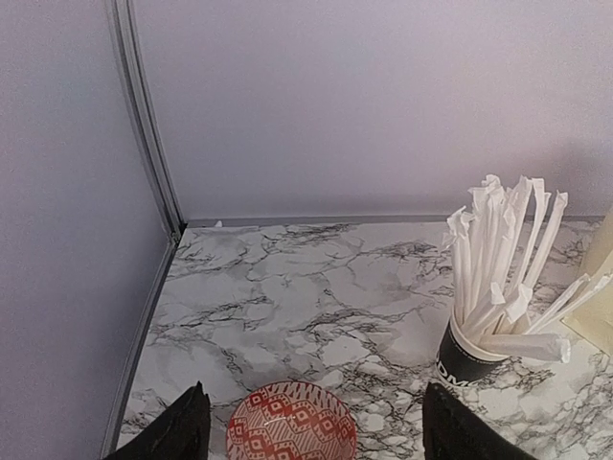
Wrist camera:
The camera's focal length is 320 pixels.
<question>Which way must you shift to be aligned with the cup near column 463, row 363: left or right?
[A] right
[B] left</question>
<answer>A</answer>
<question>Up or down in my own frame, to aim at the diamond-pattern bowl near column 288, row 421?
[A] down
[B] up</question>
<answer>A</answer>
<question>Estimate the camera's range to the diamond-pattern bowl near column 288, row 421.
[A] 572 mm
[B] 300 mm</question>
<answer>B</answer>
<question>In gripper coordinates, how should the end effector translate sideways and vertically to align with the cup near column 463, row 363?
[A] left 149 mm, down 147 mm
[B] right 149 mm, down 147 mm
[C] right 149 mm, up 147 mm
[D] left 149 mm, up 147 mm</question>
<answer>B</answer>
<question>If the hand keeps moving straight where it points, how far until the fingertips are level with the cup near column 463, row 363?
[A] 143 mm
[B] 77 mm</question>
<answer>A</answer>
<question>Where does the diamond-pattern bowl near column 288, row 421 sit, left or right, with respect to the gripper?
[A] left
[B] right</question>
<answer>A</answer>
